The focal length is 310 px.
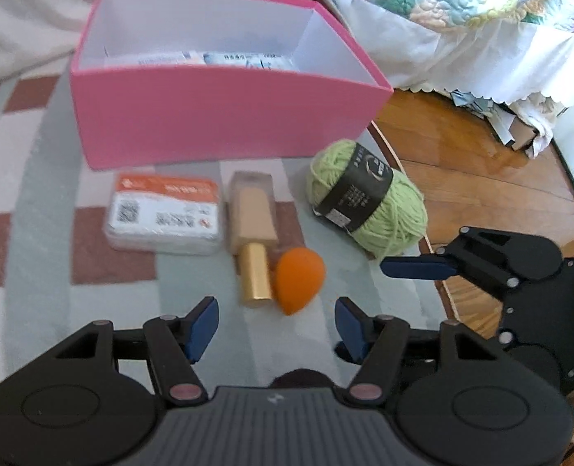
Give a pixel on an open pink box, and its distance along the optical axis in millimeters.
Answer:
(226, 114), 225 millimeters

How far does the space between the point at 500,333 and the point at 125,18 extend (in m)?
0.441

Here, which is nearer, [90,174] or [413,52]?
[90,174]

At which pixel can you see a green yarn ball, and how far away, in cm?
(369, 200), 24.4 cm

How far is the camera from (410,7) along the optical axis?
32.0cm

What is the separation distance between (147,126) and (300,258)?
154 mm

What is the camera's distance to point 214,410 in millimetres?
54

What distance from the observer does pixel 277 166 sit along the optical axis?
0.302m

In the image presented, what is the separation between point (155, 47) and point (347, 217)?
0.316 m

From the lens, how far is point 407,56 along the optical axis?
0.392 m

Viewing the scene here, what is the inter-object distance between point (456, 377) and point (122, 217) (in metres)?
0.205

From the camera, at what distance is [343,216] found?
0.261 m

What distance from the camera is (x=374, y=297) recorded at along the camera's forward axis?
27.2cm

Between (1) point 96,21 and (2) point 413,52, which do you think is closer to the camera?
(1) point 96,21

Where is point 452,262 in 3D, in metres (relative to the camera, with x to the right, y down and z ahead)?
(0.112, 0.020, 0.185)

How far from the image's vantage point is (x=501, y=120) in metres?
0.644

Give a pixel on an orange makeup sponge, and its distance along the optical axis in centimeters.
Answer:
(297,274), 22.1 centimeters

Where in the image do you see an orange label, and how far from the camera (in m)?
[164, 219], 0.200 m

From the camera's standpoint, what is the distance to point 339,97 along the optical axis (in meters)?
0.247

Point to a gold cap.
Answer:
[256, 274]

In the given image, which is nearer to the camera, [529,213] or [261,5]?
[261,5]

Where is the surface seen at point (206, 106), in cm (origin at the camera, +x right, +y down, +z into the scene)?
(-6.0, -9.5, 21.1)
